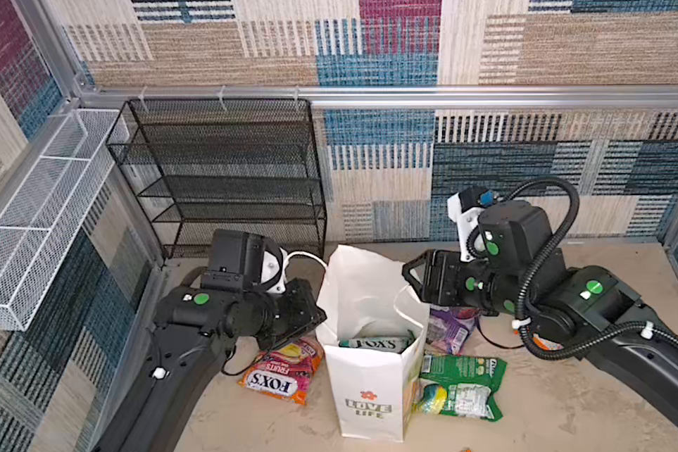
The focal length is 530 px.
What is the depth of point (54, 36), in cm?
86.4
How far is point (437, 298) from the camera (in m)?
0.630
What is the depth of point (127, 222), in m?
1.146
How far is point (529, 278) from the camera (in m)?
0.520
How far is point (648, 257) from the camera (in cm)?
124.5
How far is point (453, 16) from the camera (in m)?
0.883
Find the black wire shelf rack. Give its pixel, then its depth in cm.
(199, 167), 110.5 cm
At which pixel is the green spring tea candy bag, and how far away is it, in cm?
(456, 386), 97.2 cm
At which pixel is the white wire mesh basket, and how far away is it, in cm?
(8, 280), 71.8 cm
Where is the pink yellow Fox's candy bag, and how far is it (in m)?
(288, 369), 0.981 m
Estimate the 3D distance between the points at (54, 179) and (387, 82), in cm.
58.7
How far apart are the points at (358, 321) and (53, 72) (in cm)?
67.2
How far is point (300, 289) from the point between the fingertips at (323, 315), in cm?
10.9
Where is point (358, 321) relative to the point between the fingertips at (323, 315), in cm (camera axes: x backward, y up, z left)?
-21.3, -1.8, -3.9
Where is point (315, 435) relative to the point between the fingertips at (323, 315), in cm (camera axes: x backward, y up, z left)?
-13.6, -21.6, 3.2
